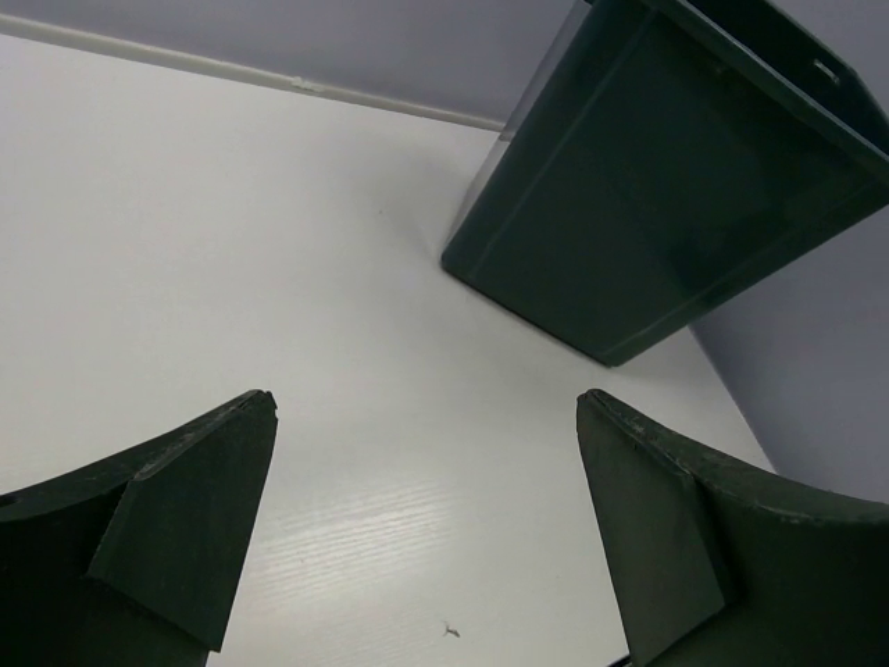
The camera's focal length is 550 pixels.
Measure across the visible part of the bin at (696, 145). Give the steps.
Real size ≈ 27.1 cm
Edges: (538, 96), (801, 254)
Size in the image = √((801 − 538)² + (254 − 96)²) = 307 px
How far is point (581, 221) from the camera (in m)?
0.509
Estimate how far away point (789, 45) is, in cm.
56.4
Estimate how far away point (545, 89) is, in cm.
44.7
